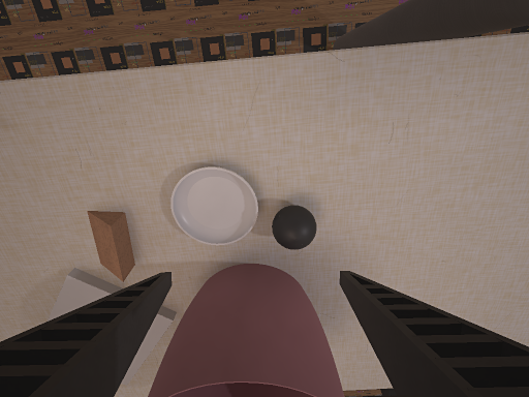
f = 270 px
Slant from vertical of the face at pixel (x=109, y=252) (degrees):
54
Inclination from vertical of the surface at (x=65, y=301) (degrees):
90
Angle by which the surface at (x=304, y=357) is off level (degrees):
89
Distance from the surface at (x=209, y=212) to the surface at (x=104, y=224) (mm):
131
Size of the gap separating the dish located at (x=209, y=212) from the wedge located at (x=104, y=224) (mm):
71
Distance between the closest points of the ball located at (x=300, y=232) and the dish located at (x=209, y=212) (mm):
21
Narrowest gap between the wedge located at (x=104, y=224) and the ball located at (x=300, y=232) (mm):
200
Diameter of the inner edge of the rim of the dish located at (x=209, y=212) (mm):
107
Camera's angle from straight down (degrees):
25
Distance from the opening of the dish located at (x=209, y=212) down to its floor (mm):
15
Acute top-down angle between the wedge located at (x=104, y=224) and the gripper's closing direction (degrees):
88
